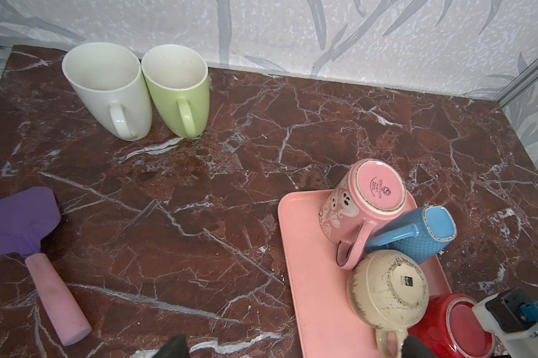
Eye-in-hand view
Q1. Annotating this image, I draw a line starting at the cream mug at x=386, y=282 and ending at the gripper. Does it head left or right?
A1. left

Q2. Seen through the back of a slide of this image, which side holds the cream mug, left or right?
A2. left

